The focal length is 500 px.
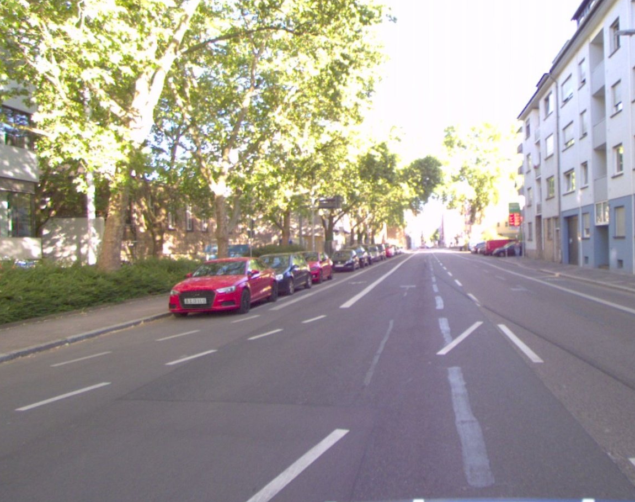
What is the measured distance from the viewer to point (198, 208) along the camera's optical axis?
57.0 m

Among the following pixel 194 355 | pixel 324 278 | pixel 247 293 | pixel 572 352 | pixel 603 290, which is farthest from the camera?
pixel 324 278

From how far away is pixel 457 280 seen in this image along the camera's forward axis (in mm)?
20624

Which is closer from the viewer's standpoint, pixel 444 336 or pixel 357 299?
pixel 444 336

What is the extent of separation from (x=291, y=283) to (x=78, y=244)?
2862 centimetres

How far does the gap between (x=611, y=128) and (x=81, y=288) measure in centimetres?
2152

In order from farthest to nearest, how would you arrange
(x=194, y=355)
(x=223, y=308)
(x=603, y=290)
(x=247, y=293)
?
(x=603, y=290), (x=247, y=293), (x=223, y=308), (x=194, y=355)

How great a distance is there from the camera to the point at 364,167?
33301 millimetres

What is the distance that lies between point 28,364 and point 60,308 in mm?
4400

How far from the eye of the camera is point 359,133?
31.6 meters

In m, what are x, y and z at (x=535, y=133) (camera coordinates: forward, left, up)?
(37.05, -17.47, 9.32)

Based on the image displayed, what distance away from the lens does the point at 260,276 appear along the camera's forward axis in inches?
572

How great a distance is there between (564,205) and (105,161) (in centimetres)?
2542

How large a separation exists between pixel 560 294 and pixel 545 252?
71.7ft

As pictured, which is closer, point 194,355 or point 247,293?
point 194,355

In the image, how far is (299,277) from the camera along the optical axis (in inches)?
726

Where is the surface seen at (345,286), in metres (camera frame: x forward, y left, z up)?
(21.11, -1.40, -1.49)

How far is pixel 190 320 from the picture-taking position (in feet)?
44.6

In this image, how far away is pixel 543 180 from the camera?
34.4 meters

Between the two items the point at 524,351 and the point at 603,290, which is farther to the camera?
the point at 603,290

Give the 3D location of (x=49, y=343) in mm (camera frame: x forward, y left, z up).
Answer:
(10718, 4798, -1738)

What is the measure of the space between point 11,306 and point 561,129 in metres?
29.2

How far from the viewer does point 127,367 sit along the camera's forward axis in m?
8.42
